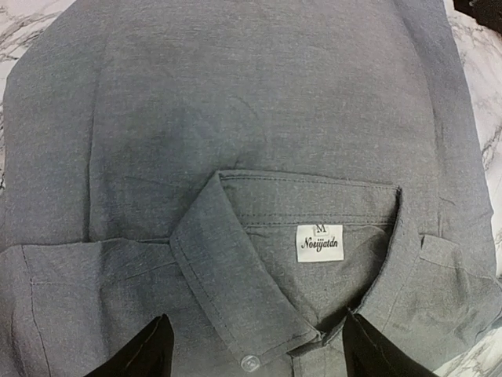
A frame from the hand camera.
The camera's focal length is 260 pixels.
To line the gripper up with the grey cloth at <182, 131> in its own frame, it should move 5 cm left and 6 cm up.
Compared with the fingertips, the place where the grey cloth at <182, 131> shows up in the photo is higher.
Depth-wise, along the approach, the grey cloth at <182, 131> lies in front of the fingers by 9 cm.
